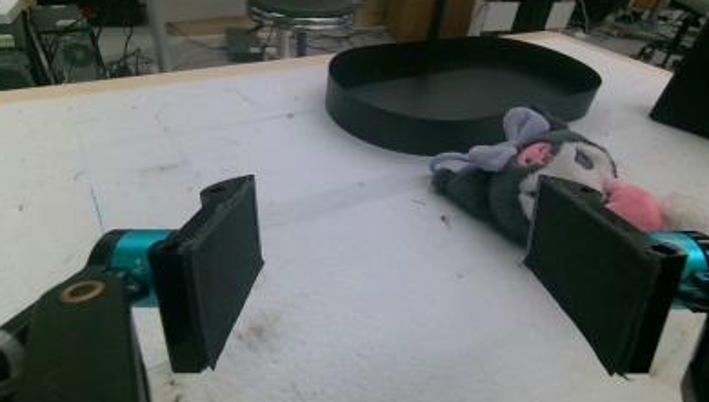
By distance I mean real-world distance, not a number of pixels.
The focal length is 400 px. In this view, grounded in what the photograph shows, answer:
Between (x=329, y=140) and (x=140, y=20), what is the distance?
7.969ft

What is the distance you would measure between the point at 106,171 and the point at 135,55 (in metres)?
1.833

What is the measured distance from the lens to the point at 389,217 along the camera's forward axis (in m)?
0.234

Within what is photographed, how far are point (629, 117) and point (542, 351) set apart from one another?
33.1 centimetres

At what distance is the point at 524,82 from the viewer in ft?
1.441

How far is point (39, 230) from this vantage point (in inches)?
7.84

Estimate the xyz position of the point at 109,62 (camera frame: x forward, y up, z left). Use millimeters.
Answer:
(1674, 588, 1040)

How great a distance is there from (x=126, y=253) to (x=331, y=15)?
1139 mm

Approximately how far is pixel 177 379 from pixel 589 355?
173 mm

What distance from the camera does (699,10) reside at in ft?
7.894

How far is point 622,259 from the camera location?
7.2 centimetres

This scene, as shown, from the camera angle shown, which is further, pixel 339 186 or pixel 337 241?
pixel 339 186

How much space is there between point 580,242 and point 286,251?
147 millimetres

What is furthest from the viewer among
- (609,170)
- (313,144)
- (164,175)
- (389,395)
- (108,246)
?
(313,144)

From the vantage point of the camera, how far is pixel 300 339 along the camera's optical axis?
166 mm

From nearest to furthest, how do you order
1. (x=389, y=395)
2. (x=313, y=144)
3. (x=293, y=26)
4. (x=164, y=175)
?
(x=389, y=395) < (x=164, y=175) < (x=313, y=144) < (x=293, y=26)

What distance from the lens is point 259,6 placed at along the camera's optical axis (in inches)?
41.28

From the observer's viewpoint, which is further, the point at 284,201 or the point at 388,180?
the point at 388,180

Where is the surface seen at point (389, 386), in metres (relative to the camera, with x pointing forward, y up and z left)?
(0.154, -0.072, -0.014)

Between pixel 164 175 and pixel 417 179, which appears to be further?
pixel 417 179

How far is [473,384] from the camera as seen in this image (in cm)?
15.8

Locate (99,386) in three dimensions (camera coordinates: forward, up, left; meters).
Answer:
(0.047, -0.022, 0.030)

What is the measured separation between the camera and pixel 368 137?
0.967ft
